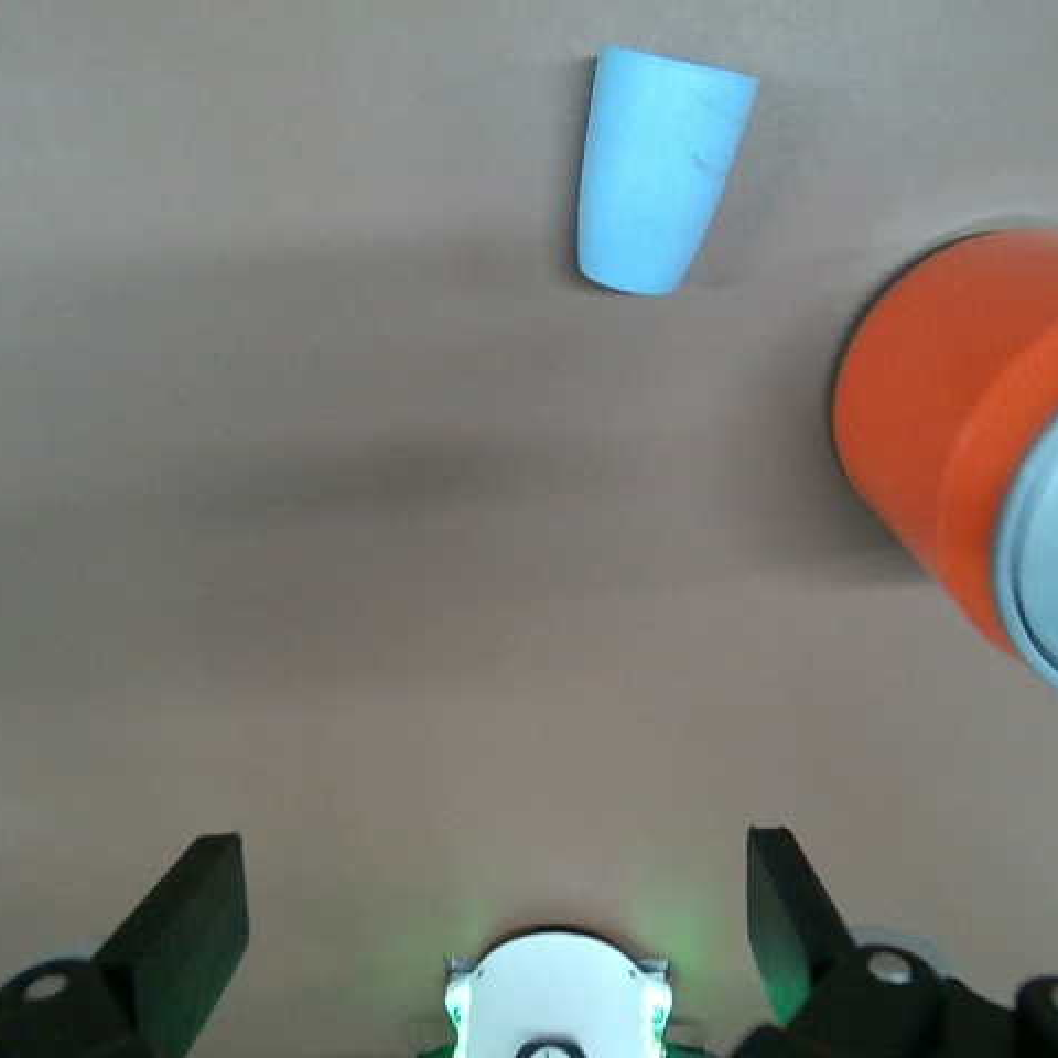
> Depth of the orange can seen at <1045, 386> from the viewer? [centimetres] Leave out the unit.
30.9
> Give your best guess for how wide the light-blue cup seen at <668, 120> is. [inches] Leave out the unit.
2.7
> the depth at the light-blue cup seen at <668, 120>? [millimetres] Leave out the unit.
388
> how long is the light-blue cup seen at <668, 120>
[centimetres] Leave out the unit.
10.9
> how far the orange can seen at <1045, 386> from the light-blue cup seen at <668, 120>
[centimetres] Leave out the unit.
20.2
